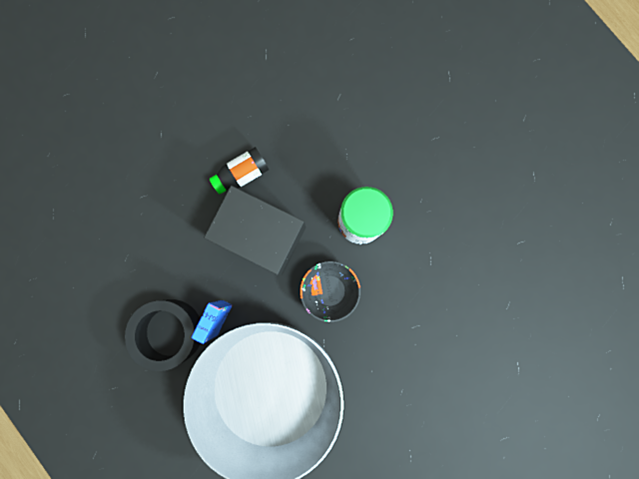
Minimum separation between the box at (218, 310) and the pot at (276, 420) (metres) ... 0.010
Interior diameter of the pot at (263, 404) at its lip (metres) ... 0.218
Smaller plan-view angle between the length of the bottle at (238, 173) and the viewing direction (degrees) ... 61
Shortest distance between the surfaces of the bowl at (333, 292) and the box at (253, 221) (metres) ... 0.035
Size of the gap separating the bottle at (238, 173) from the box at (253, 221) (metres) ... 0.007
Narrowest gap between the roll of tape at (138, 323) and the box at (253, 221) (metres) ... 0.110
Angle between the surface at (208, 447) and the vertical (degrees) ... 5
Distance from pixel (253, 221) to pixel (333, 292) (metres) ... 0.179
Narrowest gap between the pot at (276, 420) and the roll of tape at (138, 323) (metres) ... 0.026
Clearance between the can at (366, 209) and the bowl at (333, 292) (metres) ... 0.041
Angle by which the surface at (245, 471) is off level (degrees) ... 84
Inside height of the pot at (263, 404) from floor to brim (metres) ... 0.089
